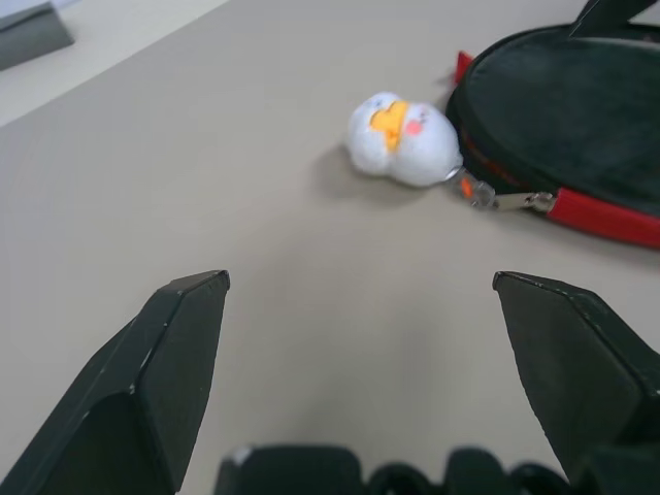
Where along the depth axis is point (614, 358), counting from the camera?
Answer: approx. 6.2 centimetres
Where along the depth axis is point (576, 136), counting from the camera?
Answer: approx. 22.3 centimetres
Where along the depth axis is point (554, 124), counting from the camera?
Answer: approx. 23.1 centimetres
Where along the depth axis is point (426, 143), counting from the camera?
Answer: approx. 22.2 centimetres
Where along the depth axis is point (613, 219), counting from the camera?
Answer: approx. 19.5 centimetres
